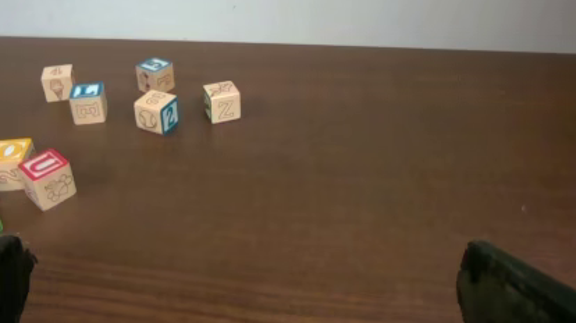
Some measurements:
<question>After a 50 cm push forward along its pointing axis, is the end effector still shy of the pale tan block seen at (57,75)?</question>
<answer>No</answer>
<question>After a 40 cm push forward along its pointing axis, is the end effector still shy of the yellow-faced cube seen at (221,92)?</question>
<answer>No</answer>
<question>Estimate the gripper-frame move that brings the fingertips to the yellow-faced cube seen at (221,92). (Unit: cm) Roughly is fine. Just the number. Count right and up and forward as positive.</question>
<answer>-2, -11, 34</answer>
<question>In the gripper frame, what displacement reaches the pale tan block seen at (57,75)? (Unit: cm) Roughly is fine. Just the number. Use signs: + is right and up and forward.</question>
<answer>-20, -11, 38</answer>
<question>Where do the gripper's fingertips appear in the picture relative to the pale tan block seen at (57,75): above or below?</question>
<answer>Below</answer>
